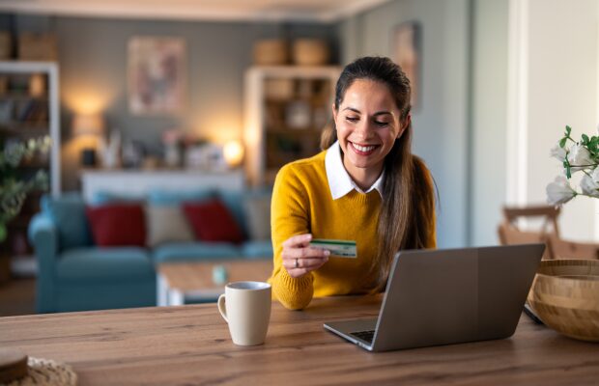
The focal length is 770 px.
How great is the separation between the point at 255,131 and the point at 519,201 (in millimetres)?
3594

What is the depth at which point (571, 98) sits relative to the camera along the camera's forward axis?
5184mm

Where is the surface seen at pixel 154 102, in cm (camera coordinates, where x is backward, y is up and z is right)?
(-843, 99, -159)

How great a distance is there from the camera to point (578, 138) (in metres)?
5.15

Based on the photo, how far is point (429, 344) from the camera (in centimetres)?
140

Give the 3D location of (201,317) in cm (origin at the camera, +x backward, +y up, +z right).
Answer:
(-161, -26, -21)

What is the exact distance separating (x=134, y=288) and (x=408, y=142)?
157 inches

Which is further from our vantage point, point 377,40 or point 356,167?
point 377,40

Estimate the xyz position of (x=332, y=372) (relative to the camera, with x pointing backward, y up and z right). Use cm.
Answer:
(-125, -29, 5)

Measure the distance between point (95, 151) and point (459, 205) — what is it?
388 centimetres

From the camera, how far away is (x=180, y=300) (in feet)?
14.1

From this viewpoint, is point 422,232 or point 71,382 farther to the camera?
point 422,232

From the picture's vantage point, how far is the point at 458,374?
1.25 m

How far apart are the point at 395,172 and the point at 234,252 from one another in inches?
160

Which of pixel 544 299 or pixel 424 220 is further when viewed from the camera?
pixel 424 220

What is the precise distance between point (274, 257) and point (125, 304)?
3.81 metres

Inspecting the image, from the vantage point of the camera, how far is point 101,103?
8258 millimetres

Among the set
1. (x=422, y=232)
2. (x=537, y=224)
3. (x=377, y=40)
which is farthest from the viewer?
(x=377, y=40)

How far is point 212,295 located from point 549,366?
3257 mm

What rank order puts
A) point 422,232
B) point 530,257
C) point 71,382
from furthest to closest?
point 422,232
point 530,257
point 71,382

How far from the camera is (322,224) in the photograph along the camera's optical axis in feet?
6.78

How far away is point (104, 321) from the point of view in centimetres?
157

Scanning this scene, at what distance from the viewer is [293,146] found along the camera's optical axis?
27.8 feet
